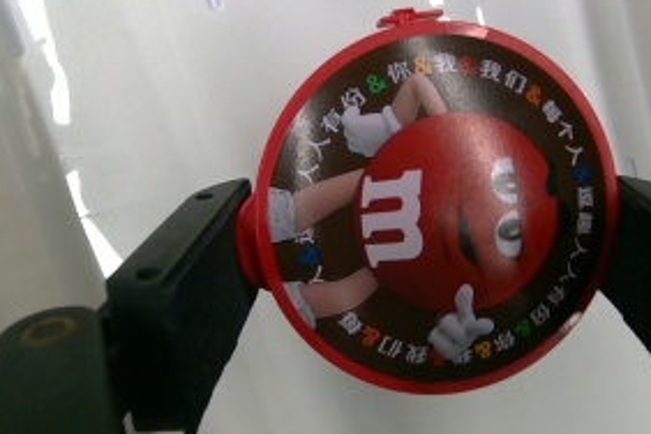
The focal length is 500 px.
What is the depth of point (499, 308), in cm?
8.0
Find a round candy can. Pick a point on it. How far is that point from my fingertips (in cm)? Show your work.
Where the fingertips would meet: at (426, 202), depth ~ 11.2 cm
Round candy can: at (430, 220), depth ~ 7.8 cm
Forward = object depth - fingertip depth = 7.8 - 11.2 = -3.4 cm
Right of the fingertips ~ -0.2 cm
Down from the fingertips ~ 0.1 cm
Straight-line distance = sqrt(forward**2 + right**2 + down**2) = sqrt((-3.4)**2 + (-0.2)**2 + 0.1**2) = 3.4 cm
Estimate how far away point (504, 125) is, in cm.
7.8
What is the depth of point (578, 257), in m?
0.08
